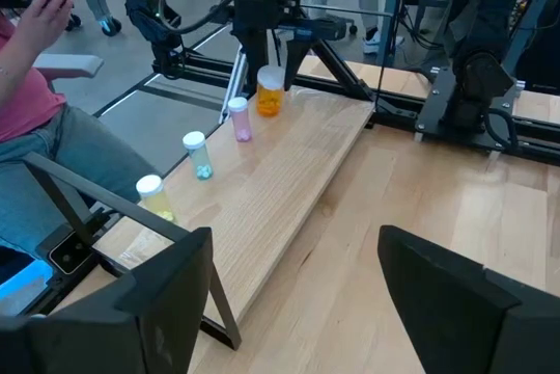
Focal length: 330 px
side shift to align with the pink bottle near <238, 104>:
Left by 5.9 cm.
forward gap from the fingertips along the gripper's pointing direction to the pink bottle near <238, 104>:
36.7 cm.
